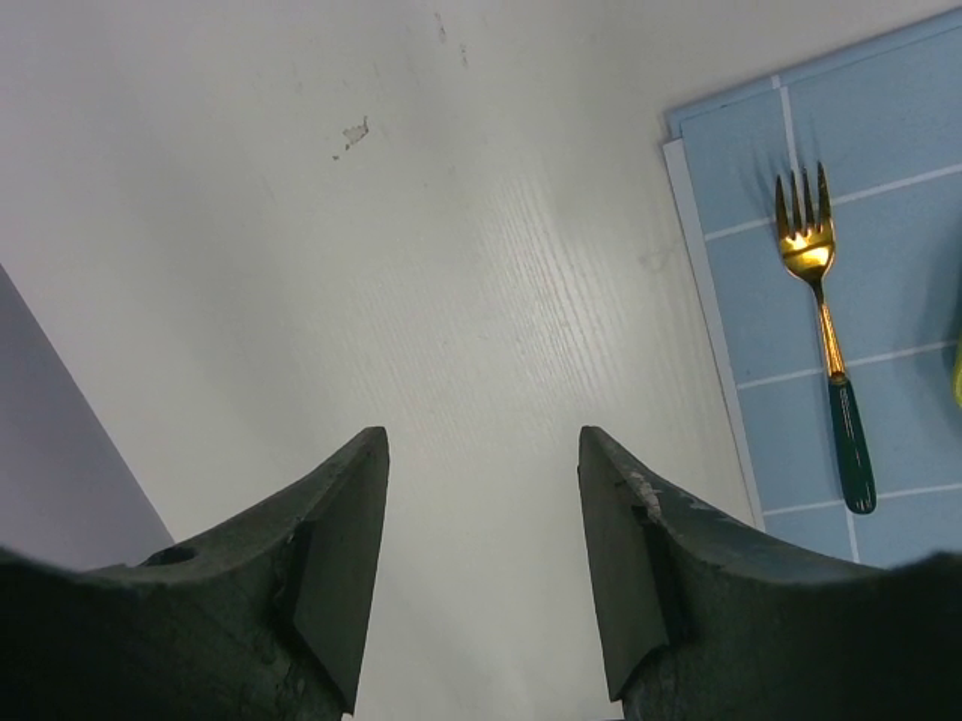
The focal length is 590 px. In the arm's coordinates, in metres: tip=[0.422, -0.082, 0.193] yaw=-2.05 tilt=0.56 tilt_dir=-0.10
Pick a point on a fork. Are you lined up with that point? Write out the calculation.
Fork: pixel (806, 241)
Where the gripper would land: (559, 279)
Error right in the picture ~ 0.116 m
Error up in the picture ~ 0.026 m
Picture right, in the arm's axes = (cos(yaw), sin(yaw)) = (cos(-2.05), sin(-2.05)) = (-0.461, -0.887)
Picture up, in the arm's axes = (-sin(yaw), cos(yaw)) = (0.887, -0.461)
Move = error right * picture right + error up * picture up = 0.116 * (-0.461, -0.887) + 0.026 * (0.887, -0.461) = (-0.030, -0.115) m
Goal = tip + move = (0.422, -0.082) + (-0.030, -0.115) = (0.392, -0.197) m
Distance to move = sqrt((-0.030)**2 + (-0.115)**2) = 0.119 m
Lined up (within 0.02 m)? 0.119 >= 0.02, so no
